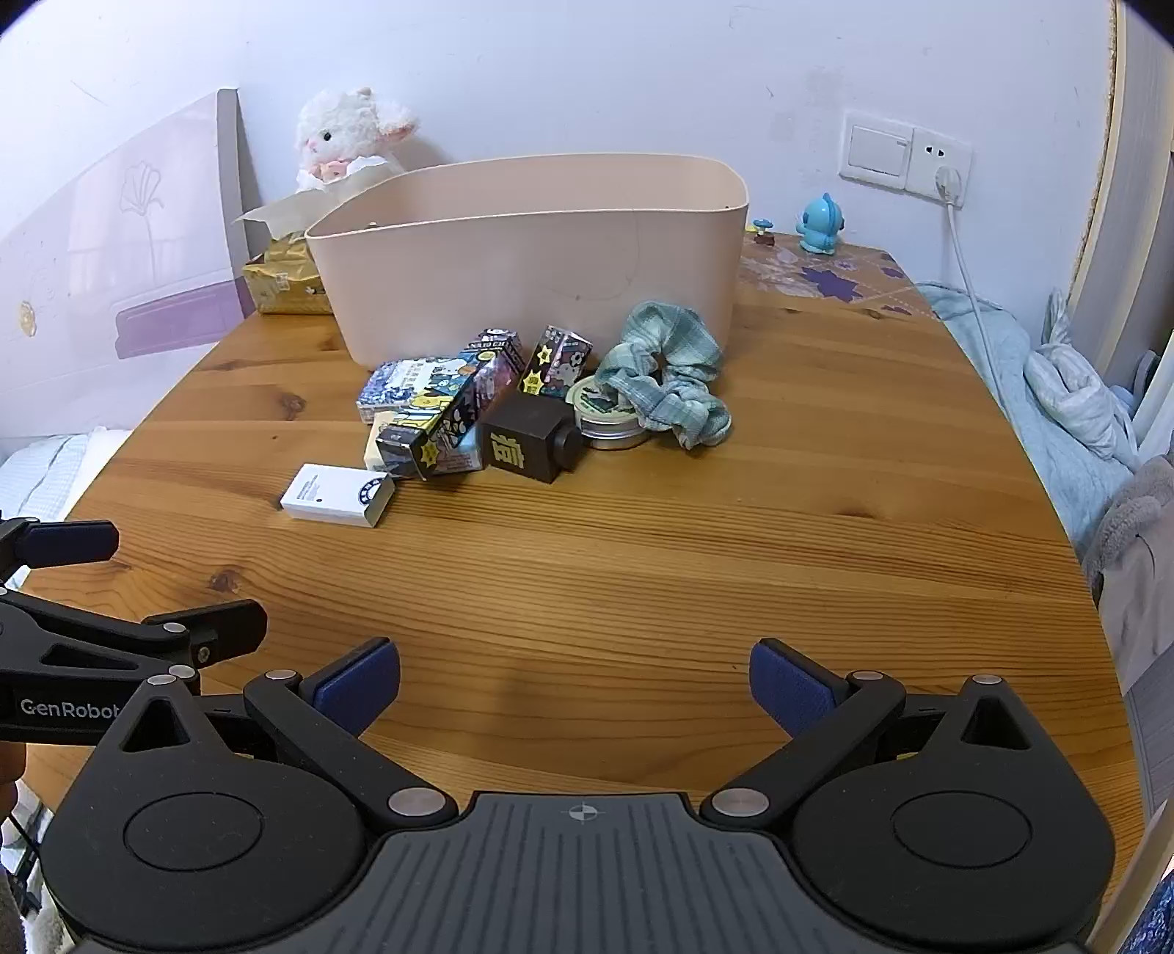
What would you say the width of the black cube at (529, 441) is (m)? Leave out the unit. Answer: 0.057
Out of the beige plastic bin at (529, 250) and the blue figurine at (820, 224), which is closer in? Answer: beige plastic bin
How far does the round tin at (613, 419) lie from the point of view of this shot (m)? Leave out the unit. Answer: 0.290
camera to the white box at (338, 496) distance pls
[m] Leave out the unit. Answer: 0.272
